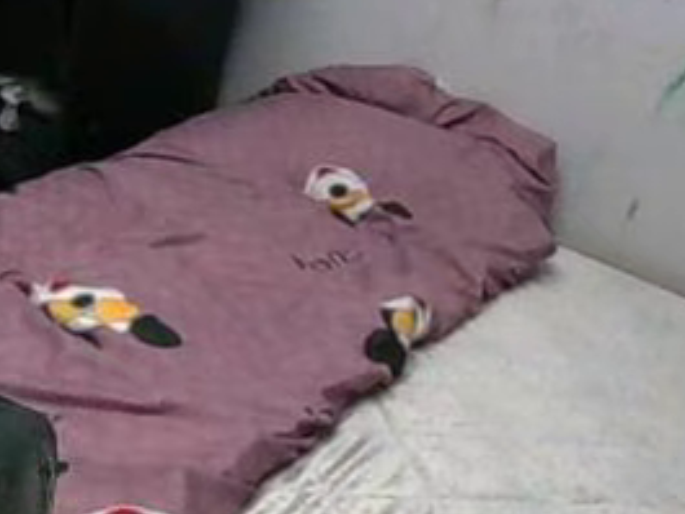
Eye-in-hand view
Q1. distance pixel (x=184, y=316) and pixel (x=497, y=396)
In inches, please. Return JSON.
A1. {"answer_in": 12.3}

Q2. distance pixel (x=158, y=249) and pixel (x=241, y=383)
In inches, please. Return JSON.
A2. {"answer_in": 10.2}

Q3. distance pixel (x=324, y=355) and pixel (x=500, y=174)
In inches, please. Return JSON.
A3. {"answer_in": 21.2}

